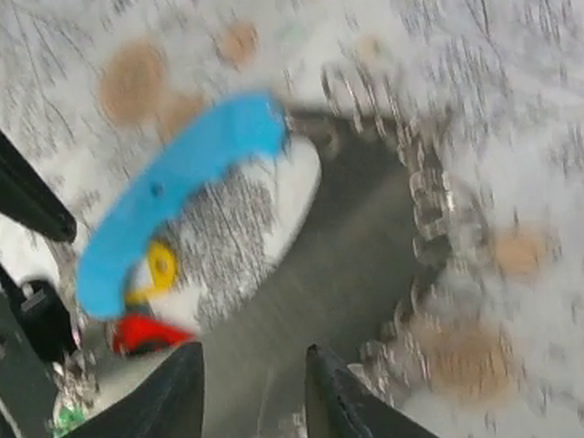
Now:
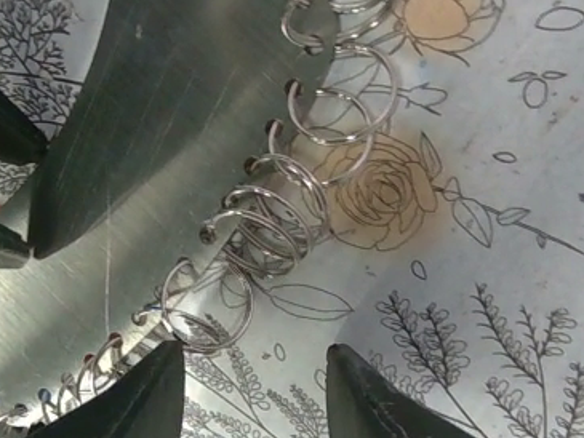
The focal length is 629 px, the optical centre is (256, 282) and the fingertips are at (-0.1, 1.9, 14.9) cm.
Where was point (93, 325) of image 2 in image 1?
[249, 425]
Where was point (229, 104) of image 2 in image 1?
[370, 290]
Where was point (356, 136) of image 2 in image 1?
[454, 322]
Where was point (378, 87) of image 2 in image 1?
[472, 292]
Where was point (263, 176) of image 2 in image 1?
[387, 340]
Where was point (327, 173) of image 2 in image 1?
[432, 345]
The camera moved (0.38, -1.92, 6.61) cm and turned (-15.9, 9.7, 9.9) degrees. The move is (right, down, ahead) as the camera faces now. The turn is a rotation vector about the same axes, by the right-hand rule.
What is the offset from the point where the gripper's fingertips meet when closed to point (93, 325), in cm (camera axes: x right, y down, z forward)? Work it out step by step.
Same point in image 1: (249, 425)
Lens distortion: small
With the camera's turn undone = (249, 425) rotated by (15.9, -9.7, -9.9) degrees = (152, 258)
Parallax in y = 258 - 325 = -67 px
Pixels from centre = 258 - 282 = -24 px
Depth = (focal length * move down - pixels from centre * move ahead) / parallax = (629 * (-1.92) - (-24) * 6.61) / (-67) = (-1207.68 - (-158.64)) / (-67) = -1049.04 / (-67) = 15.7 cm
Right of the camera = (x - centre x) * depth / focal length = (93 - 256) * 15.7 / 629 = -4.1 cm
Down from the camera = (y - centre y) * depth / focal length = (325 - 282) * 15.7 / 629 = 1.1 cm
From the fingertips = (right, down, depth) - fingertips = (-4.1, 1.1, 15.7) - (-0.1, 1.9, 14.9) = (-4.0, -0.8, 0.8) cm
If I closed now, would that point be between the fingertips? maybe
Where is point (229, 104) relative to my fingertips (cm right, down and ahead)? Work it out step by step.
Same point in image 1: (370, 290)
Lens distortion: small
With the camera's turn undone = (370, 290) rotated by (15.9, -9.7, -9.9) degrees = (249, 102)
Parallax in x = 249 - 229 = 20 px
Pixels from centre = 249 - 256 = -7 px
Depth = (focal length * move right - pixels from centre * move ahead) / parallax = (629 * 0.38 - (-7) * 6.61) / 20 = (239.02 - (-46.27)) / 20 = 285.29 / 20 = 14.3 cm
Right of the camera = (x - centre x) * depth / focal length = (229 - 256) * 14.3 / 629 = -0.6 cm
Down from the camera = (y - centre y) * depth / focal length = (104 - 282) * 14.3 / 629 = -4.0 cm
From the fingertips = (right, down, depth) - fingertips = (-0.6, -4.0, 14.3) - (-0.1, 1.9, 14.9) = (-0.5, -5.9, -0.6) cm
If I closed now, would that point be between the fingertips? no
